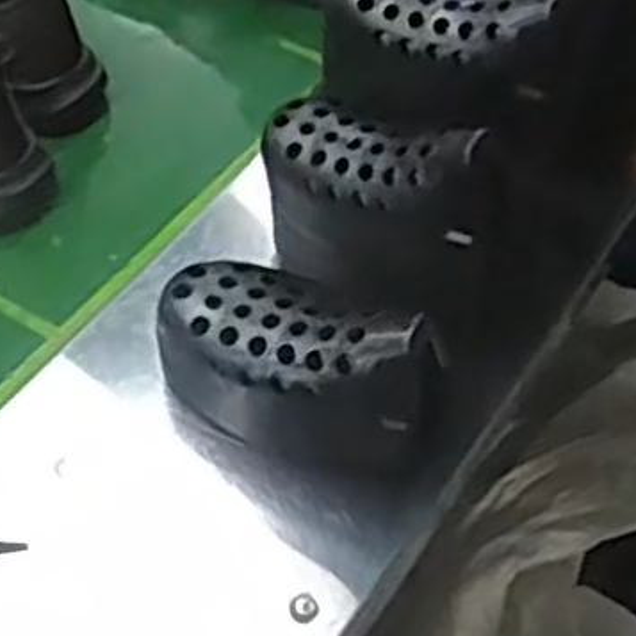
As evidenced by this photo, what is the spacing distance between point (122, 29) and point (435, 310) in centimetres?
41.4

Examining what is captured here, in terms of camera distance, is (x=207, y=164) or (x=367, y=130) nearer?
(x=367, y=130)

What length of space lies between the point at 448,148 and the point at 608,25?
19.5 centimetres

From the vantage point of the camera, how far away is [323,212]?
2.113 ft

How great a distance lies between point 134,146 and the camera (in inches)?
33.76

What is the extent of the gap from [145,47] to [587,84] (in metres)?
0.359

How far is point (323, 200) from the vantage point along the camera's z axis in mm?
635

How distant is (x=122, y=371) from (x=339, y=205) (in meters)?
0.158

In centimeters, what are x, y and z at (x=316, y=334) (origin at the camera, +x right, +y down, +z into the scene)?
(-0.1, 0.8, 59.8)

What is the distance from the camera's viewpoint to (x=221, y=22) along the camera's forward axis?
986 mm

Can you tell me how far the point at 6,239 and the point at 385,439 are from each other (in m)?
0.326

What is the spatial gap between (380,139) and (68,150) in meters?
0.315

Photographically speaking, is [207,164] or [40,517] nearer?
[40,517]

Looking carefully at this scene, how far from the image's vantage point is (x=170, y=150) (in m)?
0.853

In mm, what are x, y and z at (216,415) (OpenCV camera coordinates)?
(-56, 54, 646)

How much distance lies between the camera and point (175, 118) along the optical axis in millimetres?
877

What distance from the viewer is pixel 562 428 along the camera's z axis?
908mm

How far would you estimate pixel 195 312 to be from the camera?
616 mm

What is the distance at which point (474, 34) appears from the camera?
0.622 m

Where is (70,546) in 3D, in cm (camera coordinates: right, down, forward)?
(-13.2, 12.1, 62.5)
